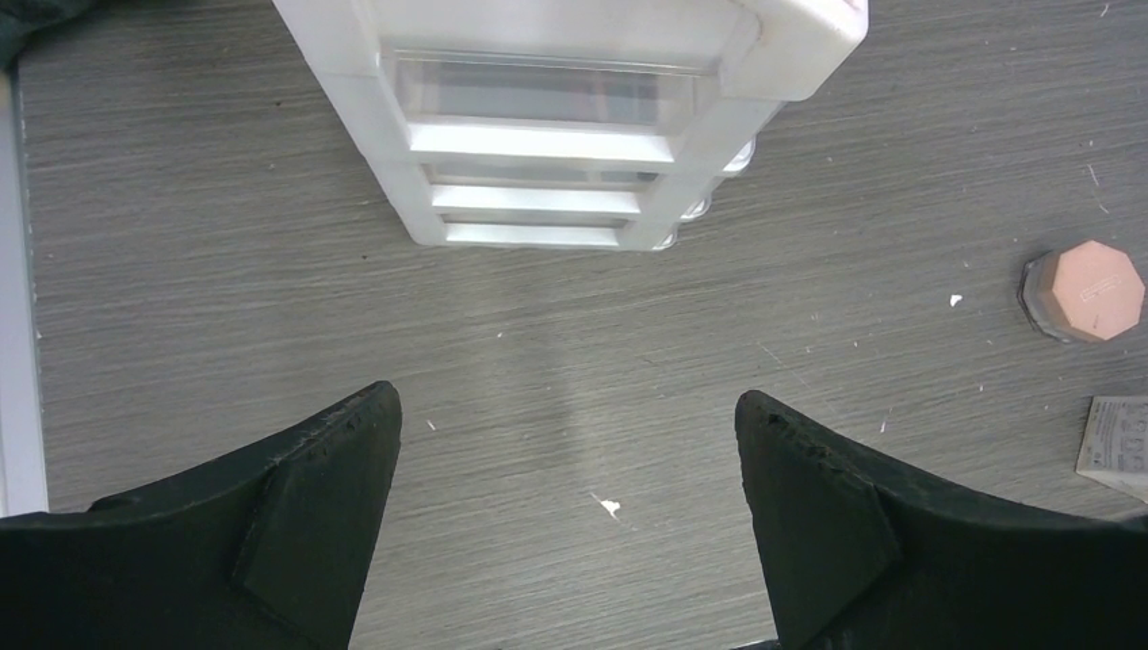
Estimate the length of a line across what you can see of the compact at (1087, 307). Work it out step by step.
Physical size ≈ 6.5 cm
Edge pixels: (1069, 247), (1098, 342)
Size in the image = √((1098 − 1069)² + (342 − 247)²) = 99 px
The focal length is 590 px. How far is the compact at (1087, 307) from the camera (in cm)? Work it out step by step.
Depth = focal length × physical size / size in the image = 590 × 6.5 / 99 = 38.7 cm
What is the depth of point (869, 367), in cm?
39.4
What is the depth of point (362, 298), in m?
0.366
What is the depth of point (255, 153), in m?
0.371
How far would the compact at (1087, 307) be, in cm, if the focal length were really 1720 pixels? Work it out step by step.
Depth = focal length × physical size / size in the image = 1720 × 6.5 / 99 = 112.9 cm
